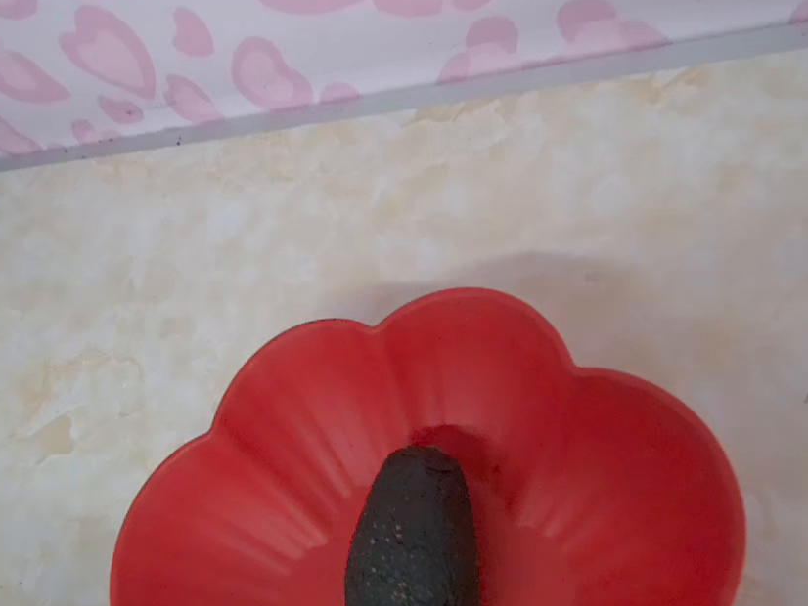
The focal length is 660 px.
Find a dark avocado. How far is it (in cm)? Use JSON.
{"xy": [411, 574], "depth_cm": 23.4}
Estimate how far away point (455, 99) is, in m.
0.40
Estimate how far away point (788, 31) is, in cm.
32.9
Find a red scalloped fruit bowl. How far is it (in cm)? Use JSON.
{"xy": [233, 582], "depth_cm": 29.6}
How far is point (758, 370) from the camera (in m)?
0.26
